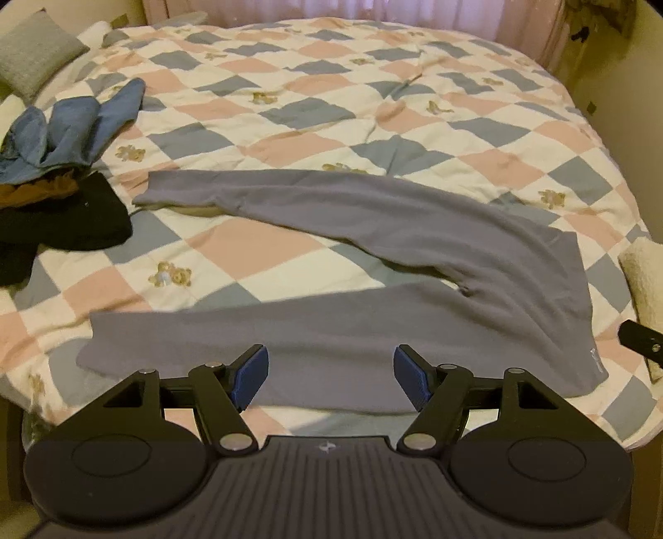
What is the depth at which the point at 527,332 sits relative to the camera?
38.4 cm

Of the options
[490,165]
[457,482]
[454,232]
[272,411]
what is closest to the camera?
[457,482]

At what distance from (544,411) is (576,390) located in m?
0.452

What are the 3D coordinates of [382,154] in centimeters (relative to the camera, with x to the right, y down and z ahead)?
(10.1, -24.9, 56.9)

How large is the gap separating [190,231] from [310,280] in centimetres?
22.9

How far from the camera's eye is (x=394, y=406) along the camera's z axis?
36.3cm

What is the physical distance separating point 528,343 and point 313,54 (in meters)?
0.961

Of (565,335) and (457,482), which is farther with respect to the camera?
(565,335)

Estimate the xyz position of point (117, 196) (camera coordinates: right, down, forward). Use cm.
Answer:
(-41.4, -16.5, 48.2)

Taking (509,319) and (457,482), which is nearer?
(457,482)

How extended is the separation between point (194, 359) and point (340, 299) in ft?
0.714

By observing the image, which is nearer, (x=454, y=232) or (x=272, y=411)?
(x=272, y=411)

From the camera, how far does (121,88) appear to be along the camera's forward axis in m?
0.596

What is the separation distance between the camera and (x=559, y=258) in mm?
470

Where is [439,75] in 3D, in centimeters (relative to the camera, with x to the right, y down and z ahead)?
(32.8, -61.8, 74.2)

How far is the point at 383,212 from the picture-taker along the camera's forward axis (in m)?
0.505

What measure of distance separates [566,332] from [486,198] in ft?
0.982

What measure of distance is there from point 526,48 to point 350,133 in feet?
5.831

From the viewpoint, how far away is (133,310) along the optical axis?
42.2 cm

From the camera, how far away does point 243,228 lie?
483mm

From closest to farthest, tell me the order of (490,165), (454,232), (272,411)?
(272,411) → (454,232) → (490,165)

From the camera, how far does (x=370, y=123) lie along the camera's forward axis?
1.962 feet

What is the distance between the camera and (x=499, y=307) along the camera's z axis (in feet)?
1.325
